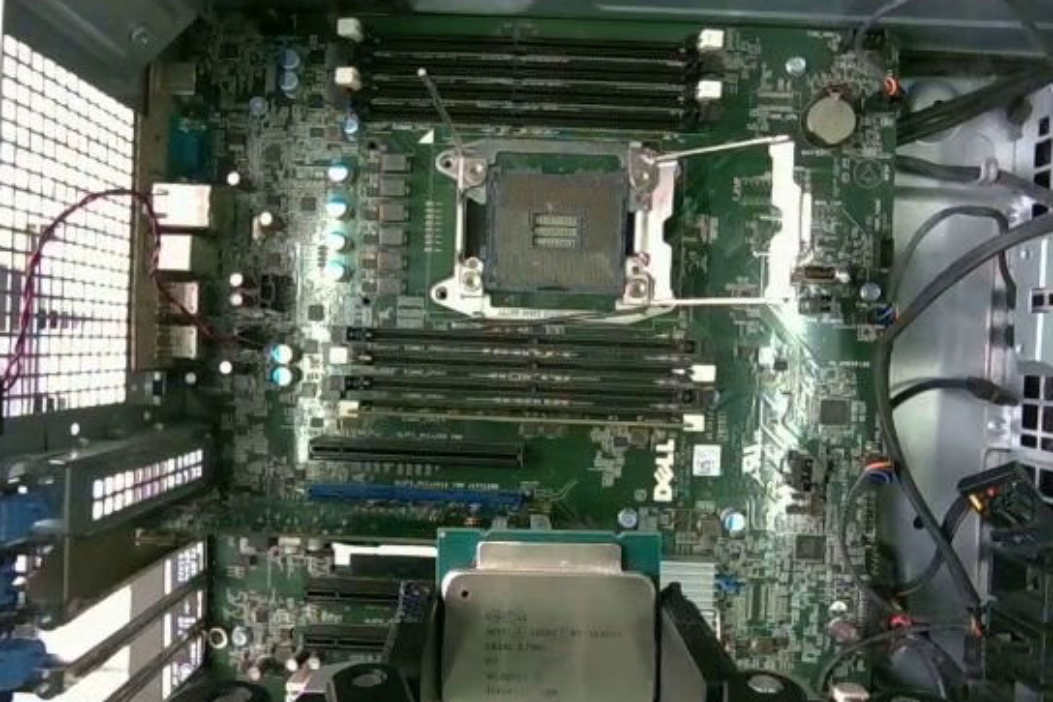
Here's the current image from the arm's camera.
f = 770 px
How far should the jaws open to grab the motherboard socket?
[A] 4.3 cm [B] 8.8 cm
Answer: B
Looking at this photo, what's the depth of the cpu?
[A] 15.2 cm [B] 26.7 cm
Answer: A
